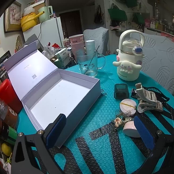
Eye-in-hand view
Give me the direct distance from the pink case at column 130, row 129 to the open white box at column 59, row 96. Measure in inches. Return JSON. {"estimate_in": 10.2}
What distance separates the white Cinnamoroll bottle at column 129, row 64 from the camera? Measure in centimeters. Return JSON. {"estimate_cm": 24.2}
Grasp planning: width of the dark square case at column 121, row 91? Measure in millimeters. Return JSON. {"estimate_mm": 44}
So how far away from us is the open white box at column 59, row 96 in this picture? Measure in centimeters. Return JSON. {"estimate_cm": 28.3}
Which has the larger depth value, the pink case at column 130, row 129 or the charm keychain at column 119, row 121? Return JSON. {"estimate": "charm keychain"}
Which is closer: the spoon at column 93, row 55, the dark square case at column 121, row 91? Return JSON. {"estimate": "dark square case"}
